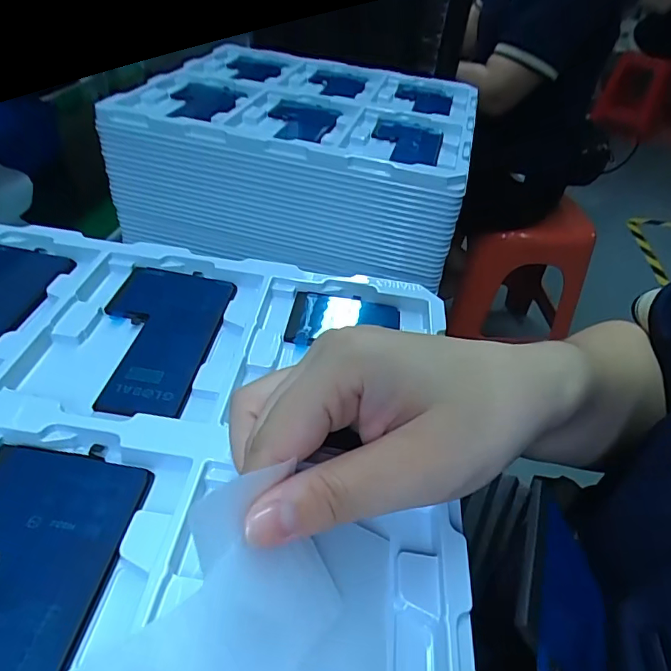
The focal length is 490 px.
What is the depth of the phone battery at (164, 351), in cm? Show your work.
Opposite edges: (171, 271), (152, 415)
Real span ≈ 8.0 cm
Span in pixels = sqrt((171 - 152)^2 + (415 - 271)^2) = 145 px
Distance from the camera = focal length * real span / span in pixels = 490 * 8.0 / 145 = 27.0 cm
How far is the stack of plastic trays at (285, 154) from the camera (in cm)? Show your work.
Opposite edges: (96, 130), (466, 191)
Real span ≈ 41.8 cm
Span in pixels = sqrt((466 - 96)^2 + (191 - 130)^2) = 375 px
Distance from the camera = focal length * real span / span in pixels = 490 * 41.8 / 375 = 54.6 cm
